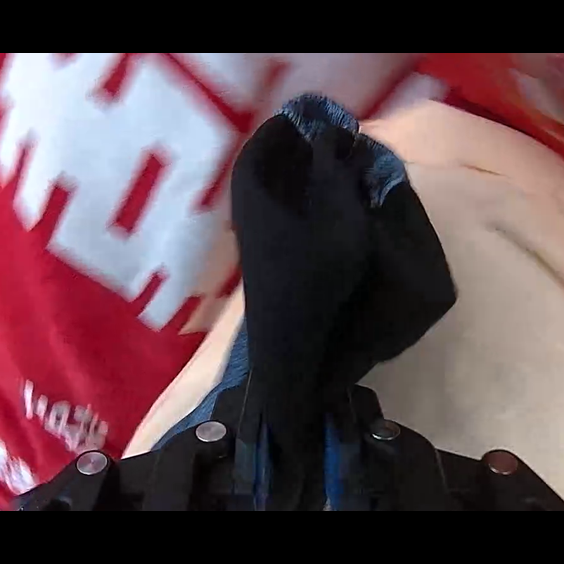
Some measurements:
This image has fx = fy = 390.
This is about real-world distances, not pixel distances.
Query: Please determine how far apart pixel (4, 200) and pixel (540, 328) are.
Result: 39.9 centimetres
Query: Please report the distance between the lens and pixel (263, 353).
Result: 8.6 centimetres
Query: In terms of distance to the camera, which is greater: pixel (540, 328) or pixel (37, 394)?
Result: pixel (37, 394)
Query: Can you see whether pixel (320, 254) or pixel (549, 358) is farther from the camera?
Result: pixel (549, 358)
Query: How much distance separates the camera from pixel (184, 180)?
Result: 27.3 centimetres
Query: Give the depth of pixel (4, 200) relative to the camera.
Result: 27.8 centimetres
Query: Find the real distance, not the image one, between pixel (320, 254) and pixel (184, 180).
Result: 22.0 centimetres
